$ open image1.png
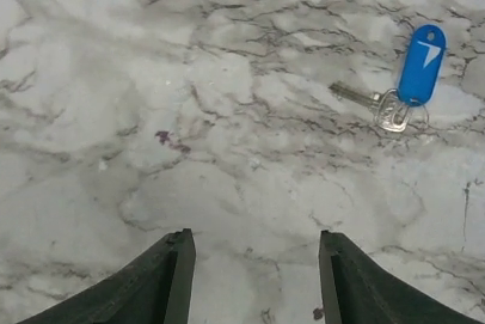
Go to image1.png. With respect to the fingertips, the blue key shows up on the right side of the frame.
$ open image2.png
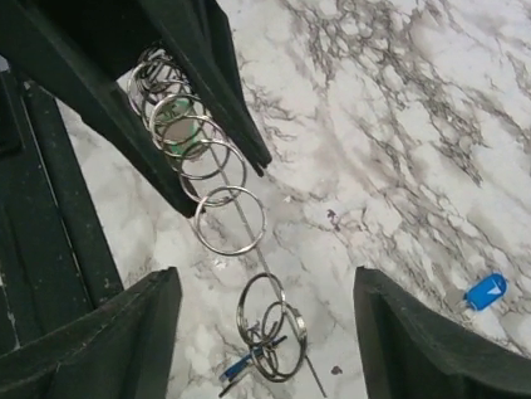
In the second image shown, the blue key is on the right.
